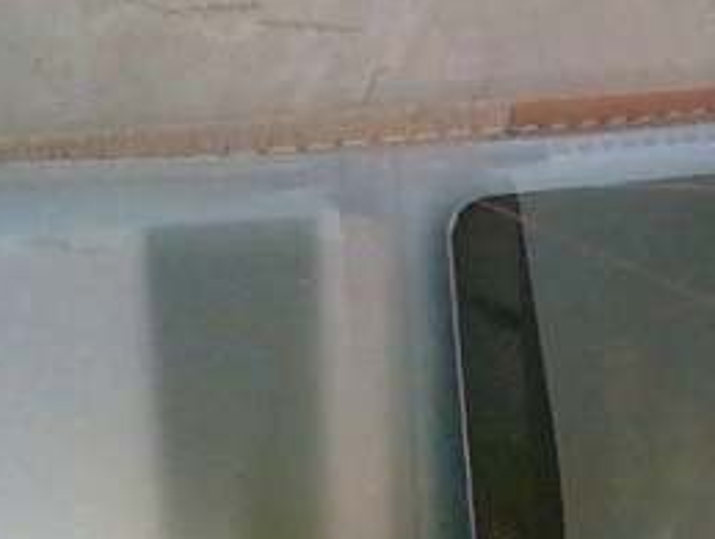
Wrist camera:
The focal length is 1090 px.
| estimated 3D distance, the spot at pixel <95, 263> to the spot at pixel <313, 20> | 1 inch |
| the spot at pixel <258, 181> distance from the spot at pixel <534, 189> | 1 inch |
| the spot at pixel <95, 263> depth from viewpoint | 3 inches |
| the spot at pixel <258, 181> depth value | 3 inches |
